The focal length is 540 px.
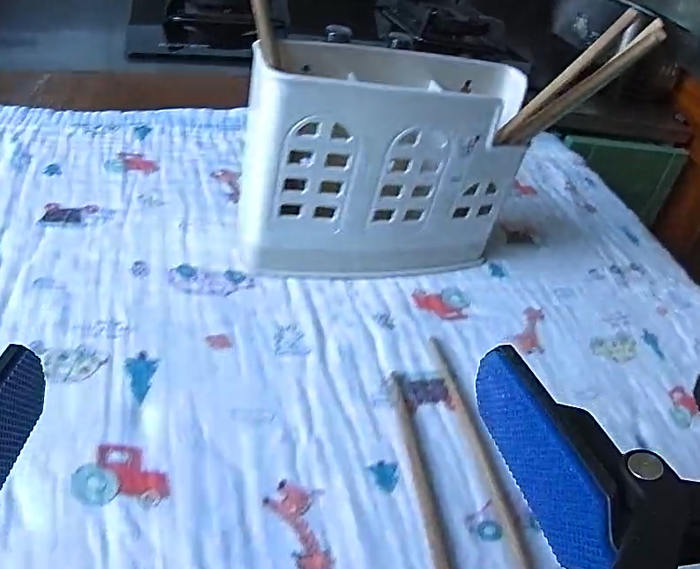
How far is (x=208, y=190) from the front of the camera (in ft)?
1.37

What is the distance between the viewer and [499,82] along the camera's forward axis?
374mm

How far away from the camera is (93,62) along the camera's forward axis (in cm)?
58.4

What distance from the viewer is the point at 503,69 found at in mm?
369

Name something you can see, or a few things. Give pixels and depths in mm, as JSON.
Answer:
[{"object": "white plastic utensil holder", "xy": [380, 169], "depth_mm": 325}, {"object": "white cloth", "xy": [79, 300], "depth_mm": 304}, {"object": "gas hob", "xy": [219, 3], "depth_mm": 756}]

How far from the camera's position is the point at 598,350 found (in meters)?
0.38

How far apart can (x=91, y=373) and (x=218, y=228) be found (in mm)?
157

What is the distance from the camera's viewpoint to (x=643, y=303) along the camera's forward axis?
1.424ft

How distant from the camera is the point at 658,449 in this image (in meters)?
0.32

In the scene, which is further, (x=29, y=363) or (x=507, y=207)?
(x=507, y=207)

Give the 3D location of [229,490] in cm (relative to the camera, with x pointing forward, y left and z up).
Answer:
(24.5, 5.4, -10.1)

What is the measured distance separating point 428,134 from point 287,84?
0.09 m

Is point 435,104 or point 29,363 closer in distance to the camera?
point 29,363

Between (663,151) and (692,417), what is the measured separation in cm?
80.1

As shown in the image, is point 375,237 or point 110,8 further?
point 110,8

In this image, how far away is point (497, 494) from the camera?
0.27 m

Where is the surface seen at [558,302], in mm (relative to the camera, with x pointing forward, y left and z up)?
(411, -167, -18)
